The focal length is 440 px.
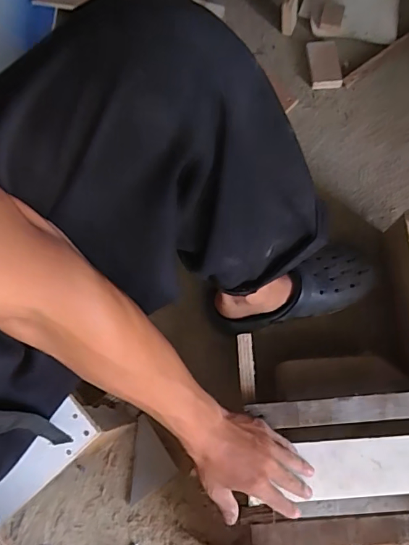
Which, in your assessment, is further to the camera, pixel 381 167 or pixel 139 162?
pixel 381 167

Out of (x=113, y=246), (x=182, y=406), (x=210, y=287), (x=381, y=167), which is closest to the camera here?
(x=113, y=246)

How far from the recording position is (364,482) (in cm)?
52.8

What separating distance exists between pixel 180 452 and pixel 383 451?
295mm

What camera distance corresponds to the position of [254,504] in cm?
53.5

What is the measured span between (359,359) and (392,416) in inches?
3.94

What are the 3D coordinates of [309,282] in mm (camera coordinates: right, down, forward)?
(150, 13, 614)

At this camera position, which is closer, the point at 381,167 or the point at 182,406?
the point at 182,406

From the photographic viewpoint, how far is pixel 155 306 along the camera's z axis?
1.313 ft

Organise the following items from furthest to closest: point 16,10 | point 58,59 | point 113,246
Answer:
1. point 16,10
2. point 113,246
3. point 58,59

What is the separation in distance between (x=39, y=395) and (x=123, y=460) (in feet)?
0.95

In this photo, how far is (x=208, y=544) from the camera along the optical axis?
635 millimetres

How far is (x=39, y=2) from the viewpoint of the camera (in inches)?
33.20

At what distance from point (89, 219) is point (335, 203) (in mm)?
550

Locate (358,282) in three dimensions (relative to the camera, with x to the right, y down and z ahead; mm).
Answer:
(237, 15, 657)

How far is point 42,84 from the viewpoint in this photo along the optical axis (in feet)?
0.82

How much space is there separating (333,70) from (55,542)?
0.92m

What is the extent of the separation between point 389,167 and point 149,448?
0.64 meters

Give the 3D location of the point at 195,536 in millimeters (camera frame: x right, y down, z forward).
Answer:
(-10, 375, 640)

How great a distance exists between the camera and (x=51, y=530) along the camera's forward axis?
662 mm

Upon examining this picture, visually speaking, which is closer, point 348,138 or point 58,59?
point 58,59

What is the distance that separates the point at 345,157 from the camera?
793mm

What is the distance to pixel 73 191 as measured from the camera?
0.29 meters
